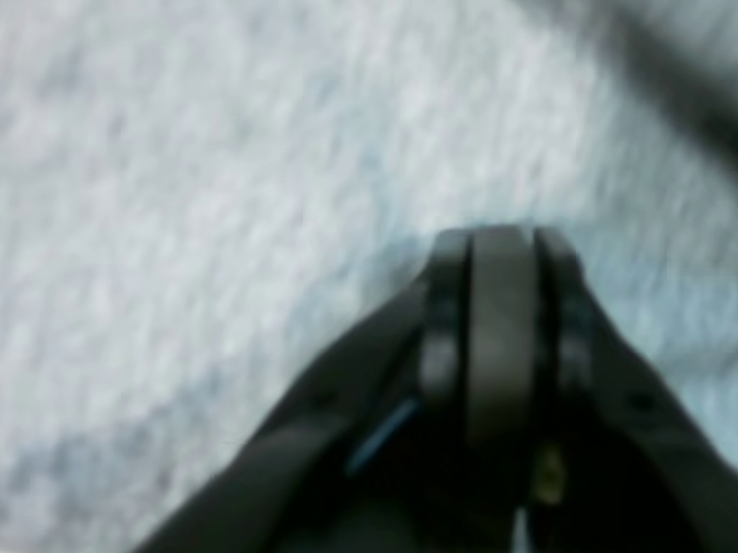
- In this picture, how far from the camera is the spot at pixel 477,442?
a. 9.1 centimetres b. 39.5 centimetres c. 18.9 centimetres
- a
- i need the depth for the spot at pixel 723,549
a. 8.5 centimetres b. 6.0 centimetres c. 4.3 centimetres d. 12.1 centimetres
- b
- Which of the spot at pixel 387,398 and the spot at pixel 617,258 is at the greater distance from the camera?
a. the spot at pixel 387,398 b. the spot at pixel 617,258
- b
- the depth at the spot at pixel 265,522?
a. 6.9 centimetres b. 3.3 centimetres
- a
